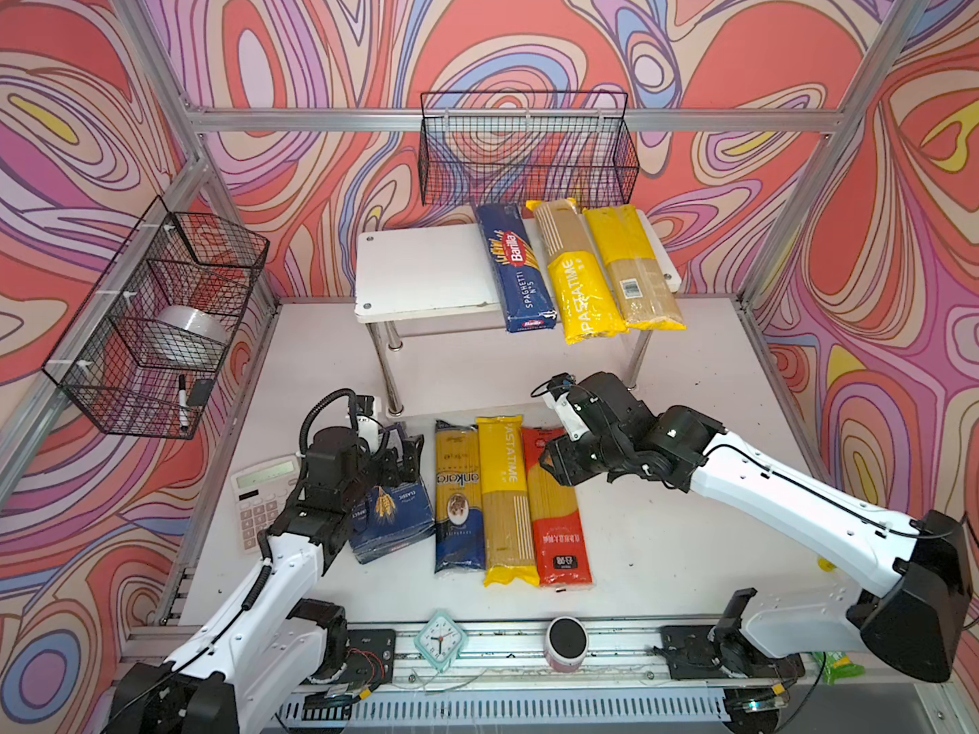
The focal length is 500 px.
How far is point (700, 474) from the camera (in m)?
0.512
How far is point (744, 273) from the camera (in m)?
1.243
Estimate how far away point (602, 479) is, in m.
0.937
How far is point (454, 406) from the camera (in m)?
0.962
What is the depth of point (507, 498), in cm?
88.8
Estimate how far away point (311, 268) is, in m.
1.201
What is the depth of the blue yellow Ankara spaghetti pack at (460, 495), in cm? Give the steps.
Opposite edges: (460, 423), (460, 567)
True span ~ 26.5 cm
Span in pixels = 567 - 423 = 144 px
Distance from the camera = focal length * true span / span in pixels = 500 * 26.5 / 144 = 92.0 cm
